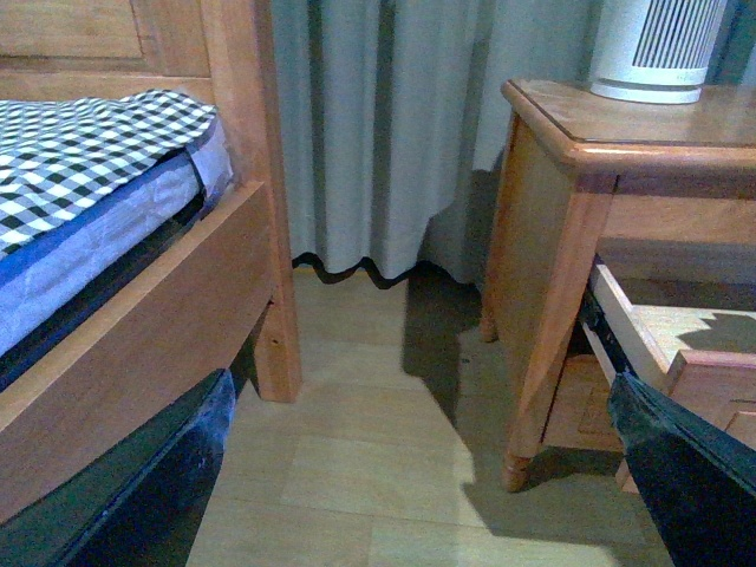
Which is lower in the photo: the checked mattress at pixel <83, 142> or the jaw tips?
In the photo, the jaw tips appear lower than the checked mattress at pixel <83, 142>.
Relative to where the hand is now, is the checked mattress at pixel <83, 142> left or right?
From what I can see, left.
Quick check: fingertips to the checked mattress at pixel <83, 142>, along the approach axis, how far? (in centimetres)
Approx. 29.7 centimetres.
